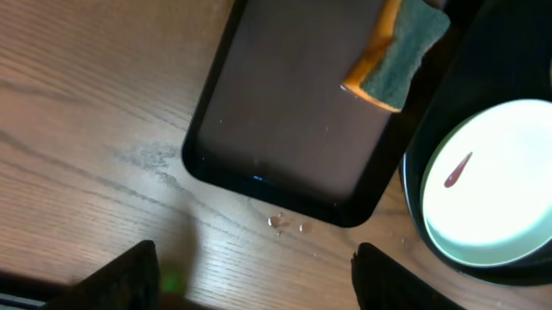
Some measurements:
Q1. If the sponge were pushed sideways toward the image's middle, would it go left or right?
A1. Left

Q2. Which direction, left or right, would you tug the sponge to get it farther from the middle of the image?
A2. Right

